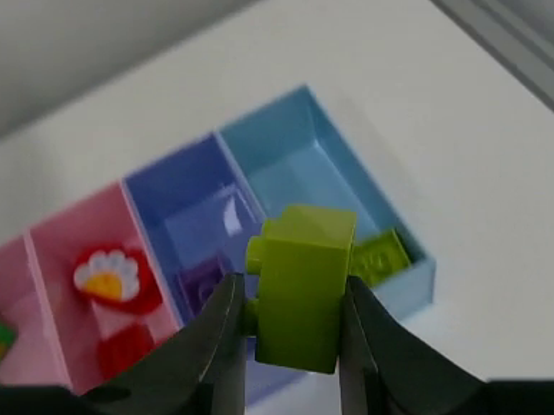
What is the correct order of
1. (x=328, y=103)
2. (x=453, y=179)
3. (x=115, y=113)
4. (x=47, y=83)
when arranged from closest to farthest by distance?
1. (x=453, y=179)
2. (x=328, y=103)
3. (x=115, y=113)
4. (x=47, y=83)

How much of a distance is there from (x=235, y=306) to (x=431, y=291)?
0.26 m

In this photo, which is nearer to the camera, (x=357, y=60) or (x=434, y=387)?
(x=434, y=387)

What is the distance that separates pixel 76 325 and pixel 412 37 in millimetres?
365

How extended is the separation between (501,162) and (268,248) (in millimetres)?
345

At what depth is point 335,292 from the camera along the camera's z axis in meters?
0.12

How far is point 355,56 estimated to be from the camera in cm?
50.4

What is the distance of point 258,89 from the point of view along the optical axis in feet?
1.67

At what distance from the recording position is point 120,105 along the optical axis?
53.8 centimetres

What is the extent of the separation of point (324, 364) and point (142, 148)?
40.8cm

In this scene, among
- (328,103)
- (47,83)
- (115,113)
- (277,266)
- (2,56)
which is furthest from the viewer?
(47,83)

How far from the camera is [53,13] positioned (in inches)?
22.87

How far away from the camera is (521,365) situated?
34.7 centimetres

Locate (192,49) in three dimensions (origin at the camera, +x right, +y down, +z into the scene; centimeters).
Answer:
(-8.2, -15.5, 55.4)

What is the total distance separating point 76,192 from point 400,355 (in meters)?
0.45

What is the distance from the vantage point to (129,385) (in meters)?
0.08

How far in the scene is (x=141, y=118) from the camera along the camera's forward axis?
1.718 ft

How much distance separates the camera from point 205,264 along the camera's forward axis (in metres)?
0.38

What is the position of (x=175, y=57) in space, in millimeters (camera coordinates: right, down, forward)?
(-99, -146, 554)

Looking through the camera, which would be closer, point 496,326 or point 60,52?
point 496,326

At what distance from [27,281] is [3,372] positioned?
6.9cm

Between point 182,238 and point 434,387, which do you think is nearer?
point 434,387

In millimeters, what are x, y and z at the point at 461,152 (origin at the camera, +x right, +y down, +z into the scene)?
(144, -43, 432)
